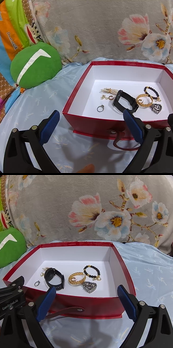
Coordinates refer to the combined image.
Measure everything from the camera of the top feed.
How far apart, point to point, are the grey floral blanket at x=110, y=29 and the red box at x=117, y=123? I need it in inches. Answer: 15.8 inches
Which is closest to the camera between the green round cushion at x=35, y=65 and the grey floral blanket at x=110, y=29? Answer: the grey floral blanket
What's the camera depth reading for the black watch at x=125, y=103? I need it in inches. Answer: 9.2 inches
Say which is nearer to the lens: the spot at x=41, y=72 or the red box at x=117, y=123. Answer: the red box at x=117, y=123
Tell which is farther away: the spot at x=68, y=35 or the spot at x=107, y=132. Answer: the spot at x=68, y=35
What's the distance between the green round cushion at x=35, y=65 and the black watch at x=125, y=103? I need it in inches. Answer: 19.3 inches
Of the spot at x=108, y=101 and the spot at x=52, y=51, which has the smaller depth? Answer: the spot at x=108, y=101
